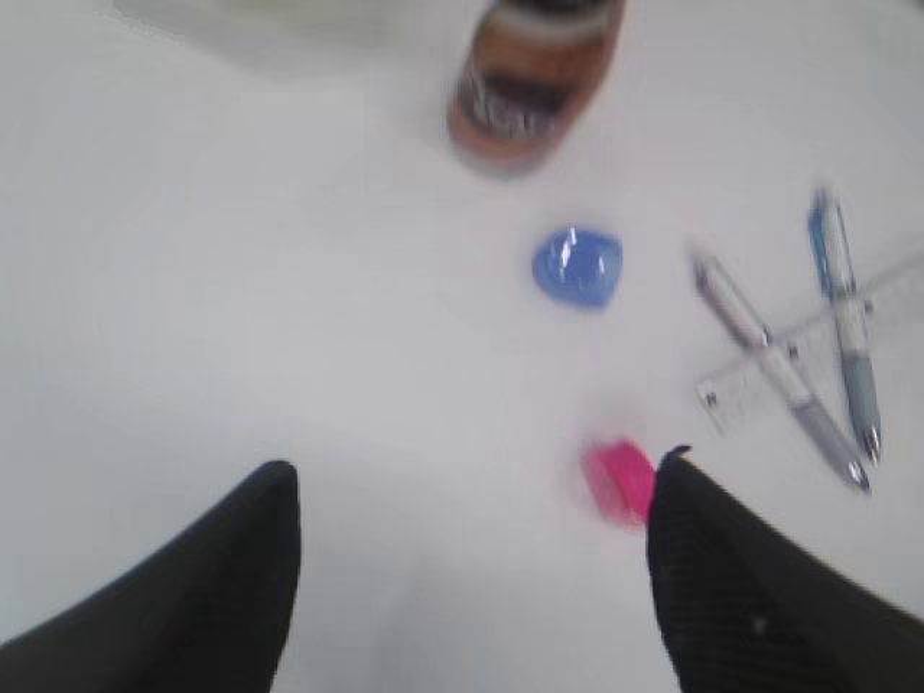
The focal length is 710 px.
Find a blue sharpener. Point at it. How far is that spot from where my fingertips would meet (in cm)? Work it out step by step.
Where the fingertips would meet: at (476, 509), depth ≈ 12.0 cm
Blue sharpener: at (578, 267), depth ≈ 32.5 cm
Ahead = object depth − fingertip depth = 32.5 − 12.0 = 20.5 cm
Right of the fingertips ≈ 5.1 cm
Down from the fingertips ≈ -5.7 cm
Distance = √(ahead² + right² + down²) = √(20.5² + 5.1² + (-5.7)²) = 21.9 cm
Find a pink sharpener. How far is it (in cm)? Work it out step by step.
Location: (617, 481)
Opposite edges: (614, 440), (626, 526)
Size in the image = √((626 − 614)² + (526 − 440)²) = 87 px
Actual size ≈ 3.5 cm
Distance from the camera = focal length × actual size ÷ size in the image = 710 × 3.5 ÷ 87 = 28.6 cm
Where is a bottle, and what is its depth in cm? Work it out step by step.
Location: (529, 81)
Opposite edges: (469, 51), (594, 96)
Size in the image = √((594 − 469)² + (96 − 51)²) = 133 px
Actual size ≈ 5.3 cm
Distance from the camera = focal length × actual size ÷ size in the image = 710 × 5.3 ÷ 133 = 28.3 cm
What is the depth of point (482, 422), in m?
0.319
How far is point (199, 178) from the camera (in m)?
0.321
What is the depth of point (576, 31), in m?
0.244
